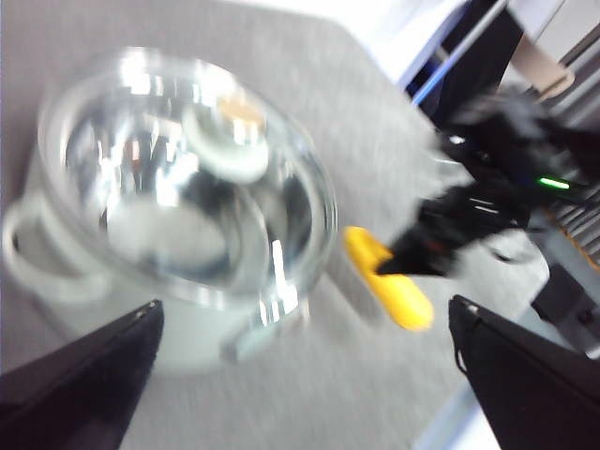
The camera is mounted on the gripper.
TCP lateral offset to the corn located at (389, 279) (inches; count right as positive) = 4
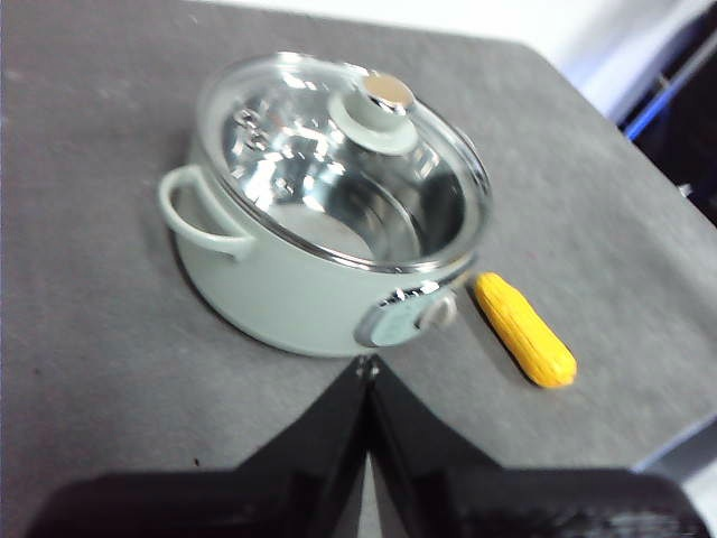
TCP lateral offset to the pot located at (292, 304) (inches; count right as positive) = -2
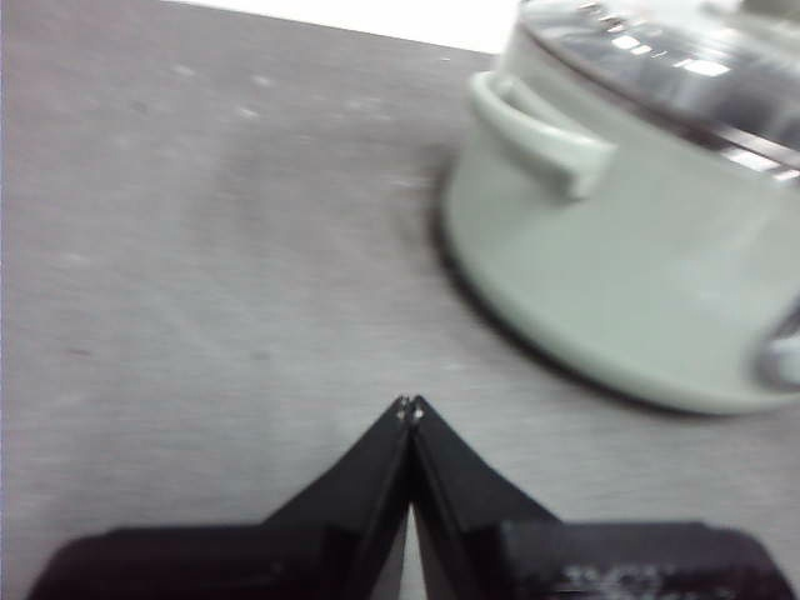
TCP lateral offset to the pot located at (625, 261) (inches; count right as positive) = 4
